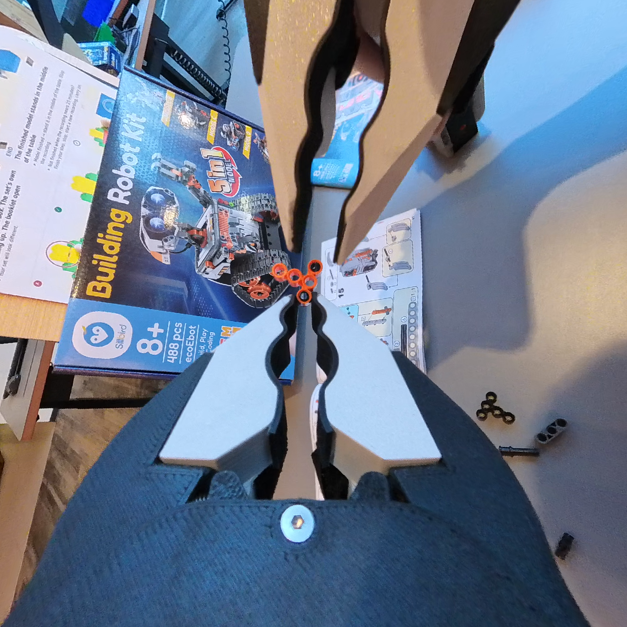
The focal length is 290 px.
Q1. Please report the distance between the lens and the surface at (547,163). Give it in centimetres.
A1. Roughly 25.1 centimetres from the viewpoint.

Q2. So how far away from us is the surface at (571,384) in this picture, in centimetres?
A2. Depth: 20.9 centimetres.

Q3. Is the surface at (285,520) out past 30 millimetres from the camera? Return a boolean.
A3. true

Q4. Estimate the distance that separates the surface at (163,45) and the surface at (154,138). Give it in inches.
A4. Around 79.1 inches, point to point.

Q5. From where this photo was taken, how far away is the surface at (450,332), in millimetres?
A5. Looks like 266 millimetres.

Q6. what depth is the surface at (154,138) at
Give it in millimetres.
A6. Looks like 307 millimetres.

